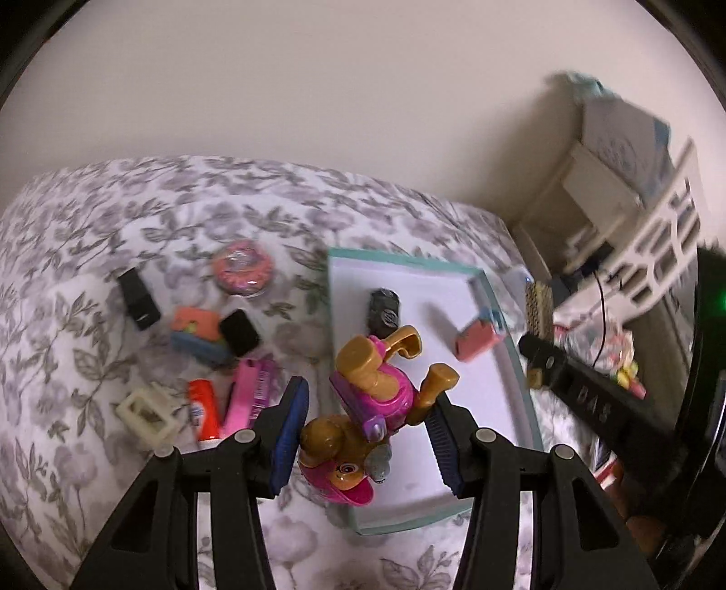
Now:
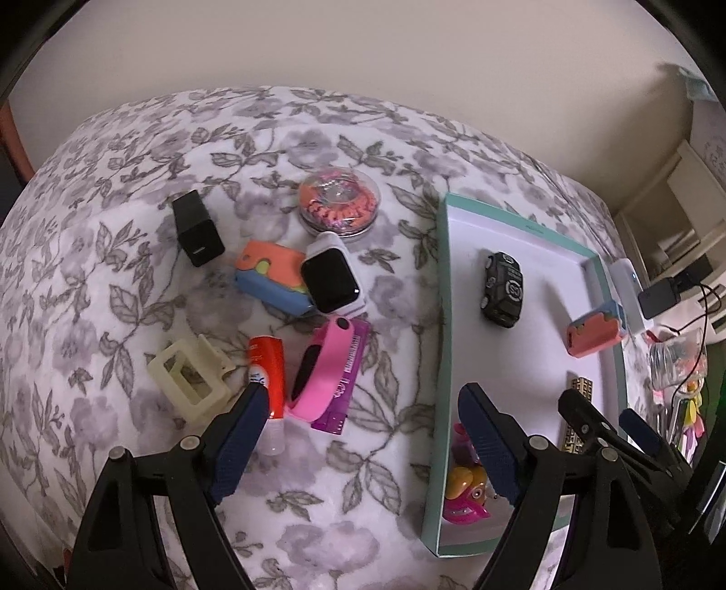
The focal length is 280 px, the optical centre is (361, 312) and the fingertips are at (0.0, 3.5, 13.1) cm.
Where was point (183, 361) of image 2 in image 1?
[141, 405]
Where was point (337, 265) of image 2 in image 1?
[242, 321]
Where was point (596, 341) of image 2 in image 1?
[477, 346]
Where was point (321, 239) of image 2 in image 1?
[230, 302]
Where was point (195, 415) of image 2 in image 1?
[157, 443]
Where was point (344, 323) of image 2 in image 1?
[251, 363]
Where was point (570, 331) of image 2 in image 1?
[456, 341]
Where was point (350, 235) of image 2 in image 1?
[254, 294]
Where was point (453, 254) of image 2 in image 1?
[339, 297]
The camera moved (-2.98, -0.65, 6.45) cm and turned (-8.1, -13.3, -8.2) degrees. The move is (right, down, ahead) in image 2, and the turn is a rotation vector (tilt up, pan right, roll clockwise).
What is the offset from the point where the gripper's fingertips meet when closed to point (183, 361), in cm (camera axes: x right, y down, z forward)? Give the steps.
Same point in image 1: (141, 405)
Lens distortion: too large to triangulate
Depth ≈ 17.1 cm
Right of the camera ≈ -13.0 cm
Down from the camera ≈ 3.5 cm
Offset = (right, down, depth) − fingertips = (-13.0, 3.5, 17.1) − (0.0, 3.5, 13.1) = (-13.0, 0.0, 4.0) cm
Between the fingers? no
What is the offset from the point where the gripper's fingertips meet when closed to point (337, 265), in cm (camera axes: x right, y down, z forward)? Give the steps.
Same point in image 1: (242, 321)
Lens distortion: too large to triangulate
Depth ≈ 17.1 cm
Right of the camera = (x − centre x) × depth / focal length = (337 − 361) × 17.1 / 280 = -1.5 cm
Down from the camera = (y − centre y) × depth / focal length = (265 − 312) × 17.1 / 280 = -2.9 cm
Offset = (right, down, depth) − fingertips = (-1.5, -2.9, 17.1) − (0.0, 3.5, 13.1) = (-1.5, -6.4, 4.0) cm
Between the fingers? no
